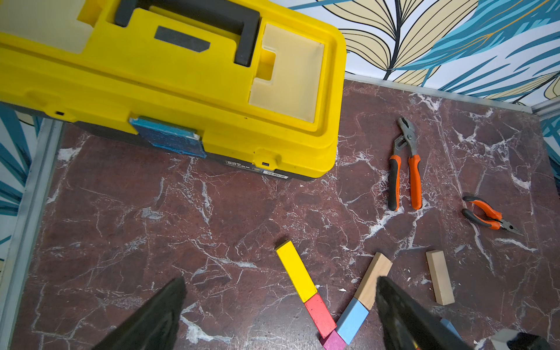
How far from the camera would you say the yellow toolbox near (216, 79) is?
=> 7.4 in
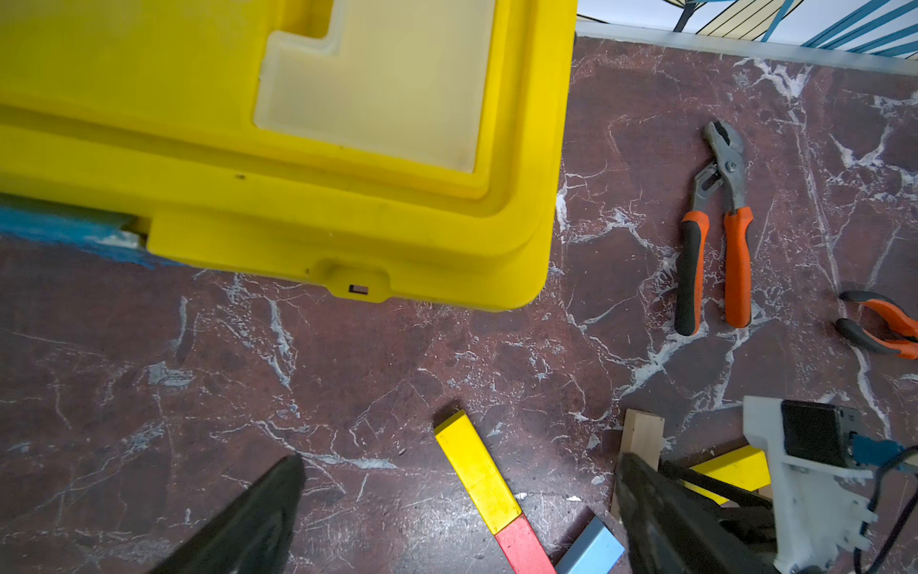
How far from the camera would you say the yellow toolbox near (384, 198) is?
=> 4.0 in
